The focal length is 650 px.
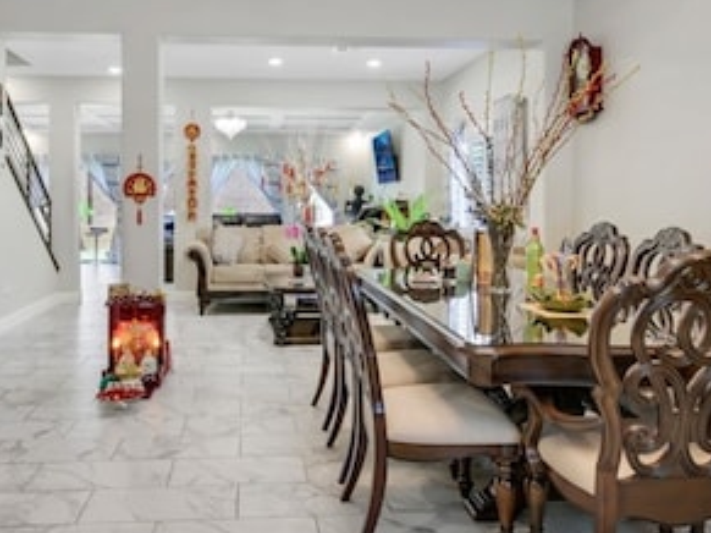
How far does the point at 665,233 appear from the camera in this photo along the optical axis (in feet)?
9.92

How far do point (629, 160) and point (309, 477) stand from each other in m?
2.85

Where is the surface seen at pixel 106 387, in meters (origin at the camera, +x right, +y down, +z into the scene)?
(-1.47, 0.69, 3.69)

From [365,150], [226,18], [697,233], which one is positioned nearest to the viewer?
[697,233]

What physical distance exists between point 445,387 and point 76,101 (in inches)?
257

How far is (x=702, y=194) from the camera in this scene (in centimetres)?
359

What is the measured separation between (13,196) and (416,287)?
4.60 m

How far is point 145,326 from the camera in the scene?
3903mm

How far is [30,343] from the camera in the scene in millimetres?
5202

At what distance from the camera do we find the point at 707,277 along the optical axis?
1588 mm

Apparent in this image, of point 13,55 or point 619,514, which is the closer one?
point 619,514

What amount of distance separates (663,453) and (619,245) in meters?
1.72

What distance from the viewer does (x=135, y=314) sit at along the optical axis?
12.7 ft

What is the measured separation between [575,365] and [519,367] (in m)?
0.16

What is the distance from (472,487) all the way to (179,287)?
6.00 meters

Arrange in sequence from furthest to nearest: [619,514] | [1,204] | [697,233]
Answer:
[1,204], [697,233], [619,514]

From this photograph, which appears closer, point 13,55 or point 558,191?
point 558,191

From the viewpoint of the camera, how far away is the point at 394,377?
2593 mm

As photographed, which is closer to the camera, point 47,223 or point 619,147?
point 619,147

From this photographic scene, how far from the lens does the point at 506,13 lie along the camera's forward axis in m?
4.66

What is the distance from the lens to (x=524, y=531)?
2.40 m

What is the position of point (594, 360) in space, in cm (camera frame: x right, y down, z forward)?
(56, 22, 164)

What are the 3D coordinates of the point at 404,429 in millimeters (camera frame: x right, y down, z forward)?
(140, 510, 2144)
